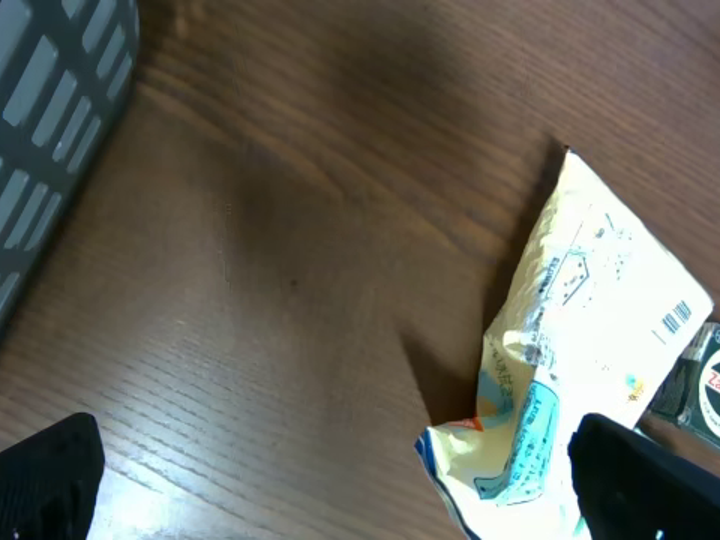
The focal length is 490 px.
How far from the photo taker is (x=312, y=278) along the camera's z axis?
0.27 m

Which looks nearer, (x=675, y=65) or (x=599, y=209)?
(x=599, y=209)

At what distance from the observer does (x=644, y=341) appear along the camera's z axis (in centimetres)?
26.9

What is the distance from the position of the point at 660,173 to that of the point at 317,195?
226 millimetres

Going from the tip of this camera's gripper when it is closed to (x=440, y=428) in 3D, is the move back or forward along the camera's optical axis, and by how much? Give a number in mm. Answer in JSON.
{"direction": "forward", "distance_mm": 129}

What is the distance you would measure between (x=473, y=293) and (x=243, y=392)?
14.2 centimetres

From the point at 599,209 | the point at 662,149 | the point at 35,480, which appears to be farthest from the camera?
the point at 662,149

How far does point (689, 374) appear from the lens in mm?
290

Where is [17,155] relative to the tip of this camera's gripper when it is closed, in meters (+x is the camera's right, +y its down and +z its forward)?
(-0.101, -0.070, 0.051)

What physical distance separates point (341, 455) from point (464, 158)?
185mm

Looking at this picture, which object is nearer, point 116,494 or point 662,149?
point 116,494

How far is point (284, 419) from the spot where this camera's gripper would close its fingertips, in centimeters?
17.5

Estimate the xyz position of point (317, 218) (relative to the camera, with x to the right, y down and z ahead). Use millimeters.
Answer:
(-24, -29, 271)

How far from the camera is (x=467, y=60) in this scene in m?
0.30

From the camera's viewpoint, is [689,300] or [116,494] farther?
[689,300]

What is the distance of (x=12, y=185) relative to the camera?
15.1 centimetres

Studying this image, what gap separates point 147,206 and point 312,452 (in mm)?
159

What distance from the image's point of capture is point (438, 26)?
0.29 metres

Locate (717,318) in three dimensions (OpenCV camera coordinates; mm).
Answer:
(233, 32, 328)

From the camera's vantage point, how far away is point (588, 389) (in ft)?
0.86

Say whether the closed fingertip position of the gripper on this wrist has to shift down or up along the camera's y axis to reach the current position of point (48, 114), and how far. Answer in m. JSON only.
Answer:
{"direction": "up", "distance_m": 0.085}

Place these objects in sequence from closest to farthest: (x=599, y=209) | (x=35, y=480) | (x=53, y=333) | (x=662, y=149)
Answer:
1. (x=35, y=480)
2. (x=53, y=333)
3. (x=599, y=209)
4. (x=662, y=149)

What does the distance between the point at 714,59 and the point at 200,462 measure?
41.5 centimetres

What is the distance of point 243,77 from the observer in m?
0.27

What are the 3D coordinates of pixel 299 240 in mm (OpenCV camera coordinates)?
(-34, -16, 268)

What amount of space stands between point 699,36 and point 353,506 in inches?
14.82

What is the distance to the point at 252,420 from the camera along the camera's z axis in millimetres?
257
